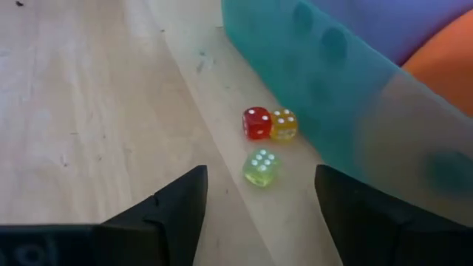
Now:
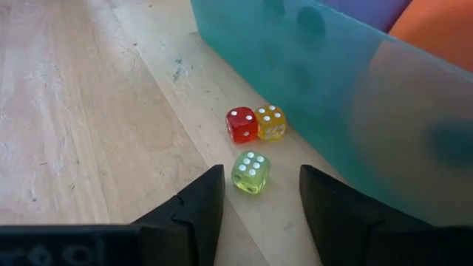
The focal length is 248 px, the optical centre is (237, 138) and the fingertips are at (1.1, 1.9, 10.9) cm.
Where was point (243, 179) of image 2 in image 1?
[253, 173]
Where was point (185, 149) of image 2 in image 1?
[203, 139]
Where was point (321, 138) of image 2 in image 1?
[328, 145]
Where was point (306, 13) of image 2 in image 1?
[331, 34]
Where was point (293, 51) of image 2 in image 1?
[312, 67]
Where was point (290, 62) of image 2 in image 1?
[309, 76]
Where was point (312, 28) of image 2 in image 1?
[335, 48]
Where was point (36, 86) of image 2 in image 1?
[68, 60]
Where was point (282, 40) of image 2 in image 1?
[304, 56]
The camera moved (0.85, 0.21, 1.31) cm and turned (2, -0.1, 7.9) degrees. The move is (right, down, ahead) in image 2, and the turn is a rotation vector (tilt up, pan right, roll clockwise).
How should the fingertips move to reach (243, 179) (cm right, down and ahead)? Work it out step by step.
Same point in image 1: (253, 173)
Lens distortion: small
With the camera's turn undone = (253, 173) rotated by (-2, 0.1, -7.9) degrees = (259, 179)
Shift in x = 259 - 243 = 16 px
Pixels from centre = 259 - 237 = 22 px
Depth = (focal length · move right - pixels from centre · move ahead) / shift = (248 · 0.85 - 22 · 1.31) / 16 = (210.8 - 28.82) / 16 = 181.98 / 16 = 11.4 cm
Right of the camera = (x - centre x) · depth / focal length = (243 - 237) · 11.4 / 248 = 0.3 cm
Down from the camera = (y - centre y) · depth / focal length = (179 - 138) · 11.4 / 248 = 1.9 cm
From the fingertips = (right, down, depth) - fingertips = (0.3, 1.9, 11.4) - (1.1, 1.9, 10.9) = (-0.8, 0.0, 0.5) cm
Between the fingers? yes
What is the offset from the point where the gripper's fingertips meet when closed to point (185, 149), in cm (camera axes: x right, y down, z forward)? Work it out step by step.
Same point in image 1: (203, 139)
Lens distortion: small
With the camera's turn undone = (203, 139) rotated by (-2, 0.1, -7.9) degrees = (204, 152)
Shift in x = 204 - 185 = 19 px
Pixels from centre = 204 - 237 = -33 px
Depth = (focal length · move right - pixels from centre · move ahead) / shift = (248 · 0.85 - (-33) · 1.31) / 19 = (210.8 - (-43.23)) / 19 = 254.03 / 19 = 13.4 cm
Right of the camera = (x - centre x) · depth / focal length = (185 - 237) · 13.4 / 248 = -2.8 cm
Down from the camera = (y - centre y) · depth / focal length = (149 - 138) · 13.4 / 248 = 0.6 cm
From the fingertips = (right, down, depth) - fingertips = (-2.8, 0.6, 13.4) - (1.1, 1.9, 10.9) = (-3.9, -1.3, 2.5) cm
Between the fingers? no
